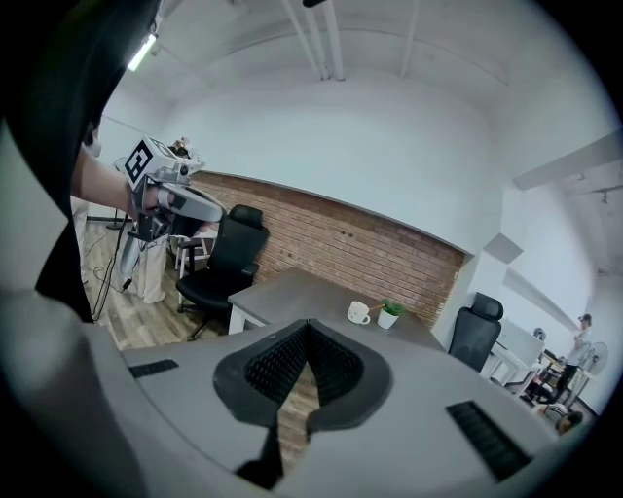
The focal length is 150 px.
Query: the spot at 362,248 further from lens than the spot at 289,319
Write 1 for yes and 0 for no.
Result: 1
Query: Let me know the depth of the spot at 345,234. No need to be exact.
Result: ~48 inches.
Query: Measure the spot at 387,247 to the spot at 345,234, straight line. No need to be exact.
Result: ~15 inches.
